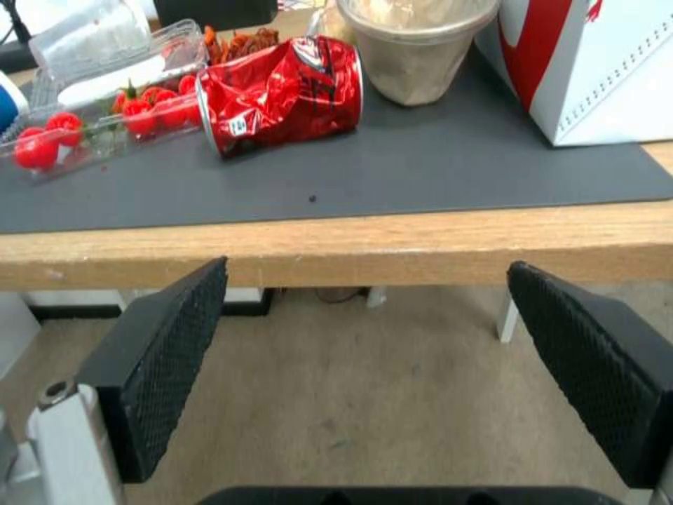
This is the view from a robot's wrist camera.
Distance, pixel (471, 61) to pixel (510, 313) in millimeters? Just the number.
799
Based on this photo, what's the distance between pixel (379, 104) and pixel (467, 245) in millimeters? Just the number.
186
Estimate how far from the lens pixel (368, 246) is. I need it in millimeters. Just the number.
211
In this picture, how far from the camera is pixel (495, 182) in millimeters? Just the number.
239
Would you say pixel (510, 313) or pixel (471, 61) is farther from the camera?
pixel (510, 313)
